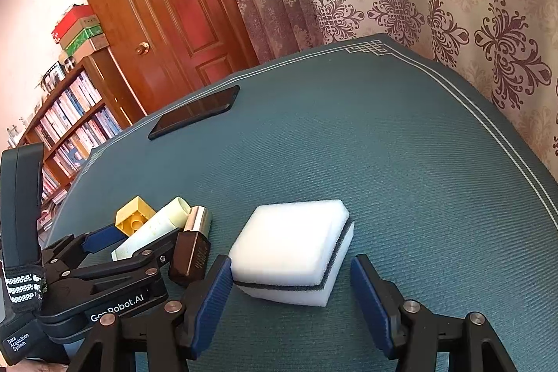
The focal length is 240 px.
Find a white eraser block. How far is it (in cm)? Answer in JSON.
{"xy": [288, 253], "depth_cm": 10.5}
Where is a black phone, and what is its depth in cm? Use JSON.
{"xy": [219, 102], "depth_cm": 32.4}
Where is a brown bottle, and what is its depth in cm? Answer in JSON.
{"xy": [191, 253], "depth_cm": 14.3}
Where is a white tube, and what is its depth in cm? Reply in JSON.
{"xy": [172, 216], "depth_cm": 17.0}
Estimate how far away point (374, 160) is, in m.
0.171
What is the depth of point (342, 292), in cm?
11.8
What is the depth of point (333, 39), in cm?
40.4
